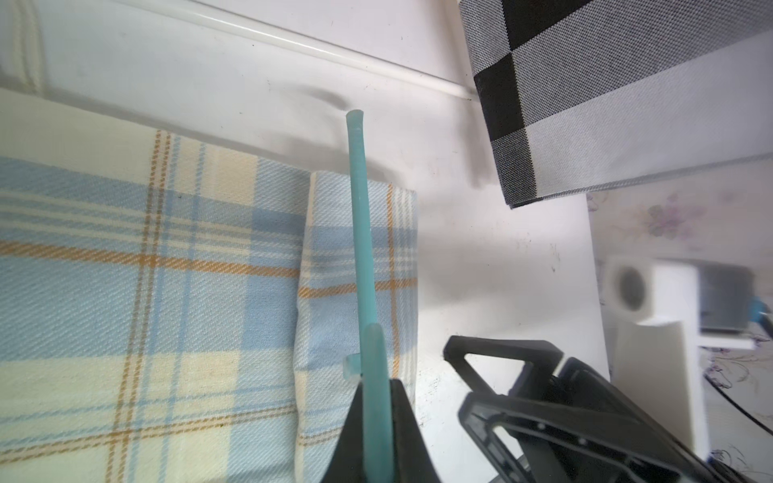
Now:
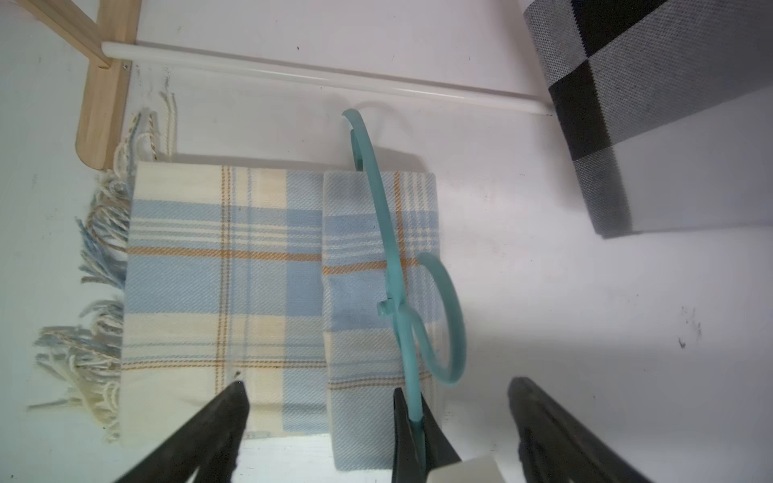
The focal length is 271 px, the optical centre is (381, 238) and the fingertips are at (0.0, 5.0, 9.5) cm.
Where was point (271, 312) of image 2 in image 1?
[218, 346]
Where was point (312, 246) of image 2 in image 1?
[283, 257]
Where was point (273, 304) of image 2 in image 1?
[223, 335]
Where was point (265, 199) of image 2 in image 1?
[222, 189]
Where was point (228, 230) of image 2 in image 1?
[157, 226]
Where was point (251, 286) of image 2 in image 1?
[190, 310]
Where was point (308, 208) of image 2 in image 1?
[281, 210]
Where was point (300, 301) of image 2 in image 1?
[263, 329]
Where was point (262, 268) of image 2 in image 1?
[211, 284]
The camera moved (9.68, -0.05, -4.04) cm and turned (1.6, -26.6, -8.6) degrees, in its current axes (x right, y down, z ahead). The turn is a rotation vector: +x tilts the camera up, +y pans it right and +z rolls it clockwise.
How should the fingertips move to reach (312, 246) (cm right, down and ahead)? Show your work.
Match in image 1: (283, 257)
Lens distortion: small
Corrected for the turn = (283, 257) rotated by (-1.6, 26.6, 8.6) degrees = (410, 259)
Parallax in x = 410 - 312 = 98 px
Pixels from centre = 410 - 381 = 29 px
Depth = (focal length * move right - pixels from centre * move ahead) / parallax = (271 * 9.68 - 29 * (-4.04)) / 98 = (2623.28 - (-117.16)) / 98 = 2740.44 / 98 = 28.0 cm
Right of the camera = (x - centre x) * depth / focal length = (312 - 381) * 28.0 / 271 = -7.1 cm
Down from the camera = (y - centre y) * depth / focal length = (246 - 238) * 28.0 / 271 = 0.8 cm
From the fingertips = (right, down, depth) - fingertips = (-7.1, 0.8, 28.0) - (0.0, 5.0, 9.5) = (-7.1, -4.2, 18.5) cm
Would the fingertips close on that exact spot? no
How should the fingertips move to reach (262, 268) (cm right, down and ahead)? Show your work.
Match in image 1: (211, 284)
Lens distortion: small
Corrected for the turn = (211, 284) rotated by (-1.6, 26.6, 8.6) degrees = (350, 271)
Parallax in x = 350 - 262 = 88 px
Pixels from centre = 350 - 381 = -31 px
Depth = (focal length * move right - pixels from centre * move ahead) / parallax = (271 * 9.68 - (-31) * (-4.04)) / 88 = (2623.28 - 125.24) / 88 = 2498.04 / 88 = 28.4 cm
Right of the camera = (x - centre x) * depth / focal length = (262 - 381) * 28.4 / 271 = -12.5 cm
Down from the camera = (y - centre y) * depth / focal length = (268 - 238) * 28.4 / 271 = 3.1 cm
From the fingertips = (right, down, depth) - fingertips = (-12.5, 3.1, 28.4) - (0.0, 5.0, 9.5) = (-12.5, -1.9, 18.9) cm
Would the fingertips close on that exact spot? no
